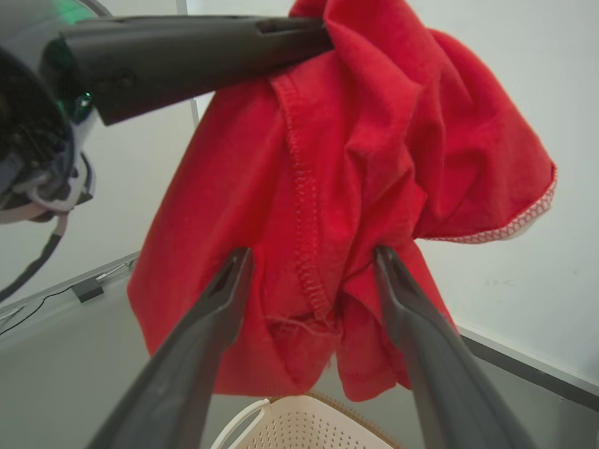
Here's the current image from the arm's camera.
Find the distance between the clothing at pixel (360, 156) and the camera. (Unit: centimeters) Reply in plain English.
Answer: In camera coordinates, the clothing at pixel (360, 156) has a depth of 10.6 centimeters.
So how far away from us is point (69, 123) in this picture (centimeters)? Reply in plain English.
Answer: Seen from the camera, point (69, 123) lies at a depth of 9.2 centimeters.
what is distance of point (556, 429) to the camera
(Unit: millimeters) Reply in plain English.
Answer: Along the camera's viewing axis, point (556, 429) is 468 millimeters out.
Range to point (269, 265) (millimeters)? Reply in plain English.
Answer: Measured from the camera, point (269, 265) is 123 millimeters away.
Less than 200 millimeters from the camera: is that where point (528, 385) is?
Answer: No.
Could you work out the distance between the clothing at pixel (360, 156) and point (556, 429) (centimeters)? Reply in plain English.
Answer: The Euclidean distance from the clothing at pixel (360, 156) to point (556, 429) measures 70.4 centimeters.
